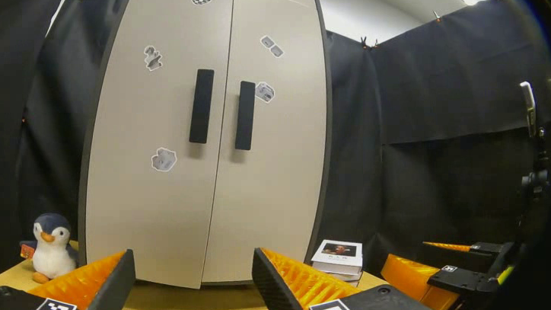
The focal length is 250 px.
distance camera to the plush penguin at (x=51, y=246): 34.7 centimetres
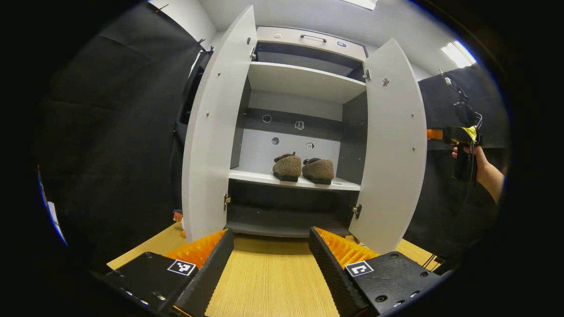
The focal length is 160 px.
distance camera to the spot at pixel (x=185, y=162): 21.4 centimetres
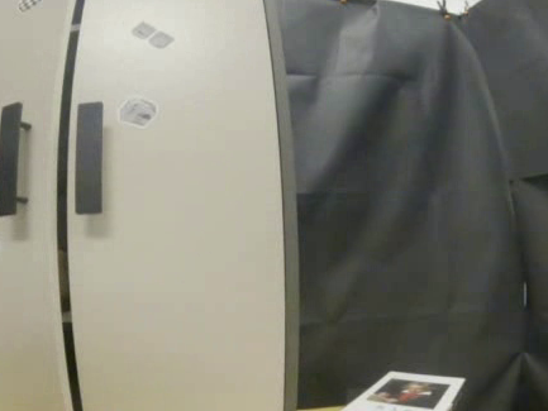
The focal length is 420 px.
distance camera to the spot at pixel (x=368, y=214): 105.7 centimetres
